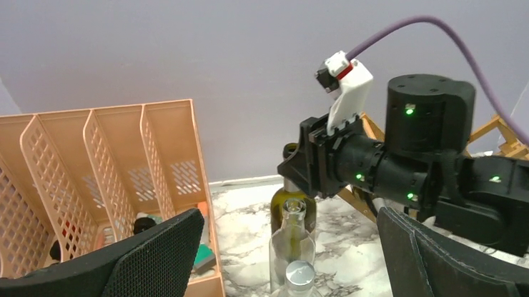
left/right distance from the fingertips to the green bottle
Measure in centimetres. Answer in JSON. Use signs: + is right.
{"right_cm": -1.5}
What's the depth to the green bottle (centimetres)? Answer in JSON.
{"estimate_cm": 43.2}
